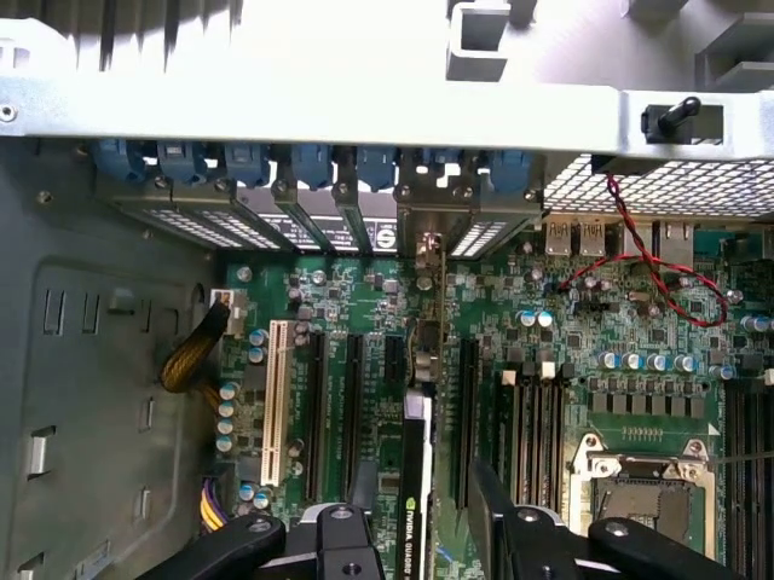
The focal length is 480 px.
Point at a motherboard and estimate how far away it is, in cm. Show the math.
Pixel: (455, 389)
Opposite edges: (221, 404), (747, 404)
Size in pixels = 747 − 221 = 526 px
True size ≈ 28.2 cm
Distance from the camera = focal length × true size ÷ size in pixels = 480 × 28.2 ÷ 526 = 25.7 cm
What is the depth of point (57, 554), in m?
0.151
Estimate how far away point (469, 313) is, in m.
0.263
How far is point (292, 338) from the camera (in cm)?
25.9
